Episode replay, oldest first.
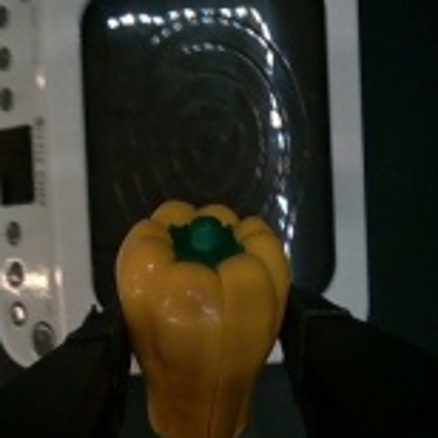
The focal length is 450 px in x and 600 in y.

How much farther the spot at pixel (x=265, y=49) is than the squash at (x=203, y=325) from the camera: 10.6 centimeters.
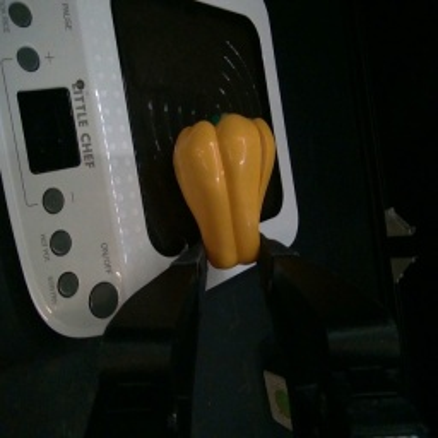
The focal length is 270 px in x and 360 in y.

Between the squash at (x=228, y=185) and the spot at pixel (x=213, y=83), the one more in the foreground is the squash at (x=228, y=185).
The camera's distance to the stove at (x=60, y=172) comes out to 12.2 centimeters.
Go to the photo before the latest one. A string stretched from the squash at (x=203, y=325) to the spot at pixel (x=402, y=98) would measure 17.6 centimeters.
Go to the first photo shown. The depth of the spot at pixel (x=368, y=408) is 8.7 centimeters.
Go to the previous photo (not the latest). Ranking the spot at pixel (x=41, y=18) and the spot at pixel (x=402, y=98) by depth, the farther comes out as the spot at pixel (x=402, y=98).
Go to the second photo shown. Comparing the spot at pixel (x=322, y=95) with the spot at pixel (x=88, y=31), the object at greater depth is the spot at pixel (x=322, y=95).
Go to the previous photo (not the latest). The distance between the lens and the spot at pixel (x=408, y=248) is 23.5 centimeters.
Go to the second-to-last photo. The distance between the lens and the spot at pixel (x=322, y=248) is 21.1 centimeters.
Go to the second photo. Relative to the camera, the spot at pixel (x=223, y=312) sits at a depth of 20.4 centimeters.
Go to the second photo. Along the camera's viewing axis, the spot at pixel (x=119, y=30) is 13.9 centimeters out.
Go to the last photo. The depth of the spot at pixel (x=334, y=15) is 34.1 centimeters.
